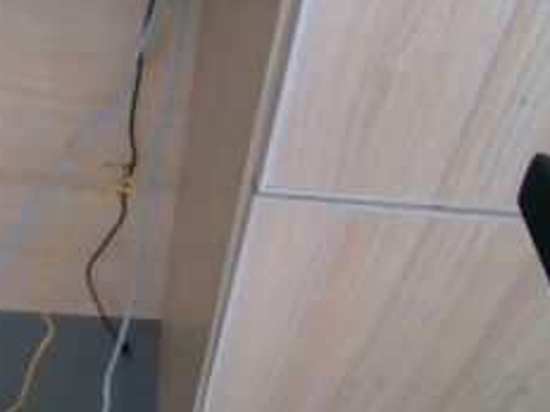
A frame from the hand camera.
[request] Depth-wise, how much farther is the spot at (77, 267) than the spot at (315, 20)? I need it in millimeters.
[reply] about 855 millimeters
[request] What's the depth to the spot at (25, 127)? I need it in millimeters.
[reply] about 1009 millimeters
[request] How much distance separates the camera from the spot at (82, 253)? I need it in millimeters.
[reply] about 1188 millimeters
